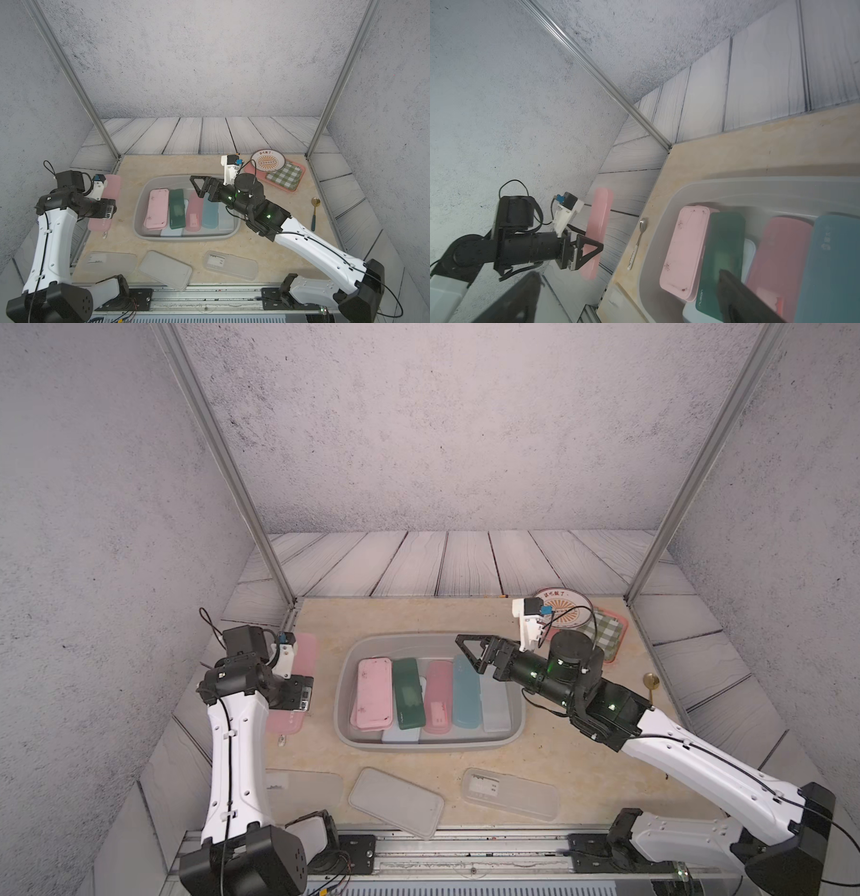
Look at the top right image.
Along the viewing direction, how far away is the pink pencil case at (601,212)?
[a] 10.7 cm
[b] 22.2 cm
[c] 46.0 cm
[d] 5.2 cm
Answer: [c] 46.0 cm
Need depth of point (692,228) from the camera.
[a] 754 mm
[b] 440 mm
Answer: [b] 440 mm
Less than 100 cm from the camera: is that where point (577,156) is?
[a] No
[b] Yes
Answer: [b] Yes
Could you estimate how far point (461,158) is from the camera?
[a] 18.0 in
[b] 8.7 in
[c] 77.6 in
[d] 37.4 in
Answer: [a] 18.0 in
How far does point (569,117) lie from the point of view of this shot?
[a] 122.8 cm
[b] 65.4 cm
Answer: [b] 65.4 cm
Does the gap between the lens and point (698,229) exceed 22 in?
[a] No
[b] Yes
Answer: [a] No
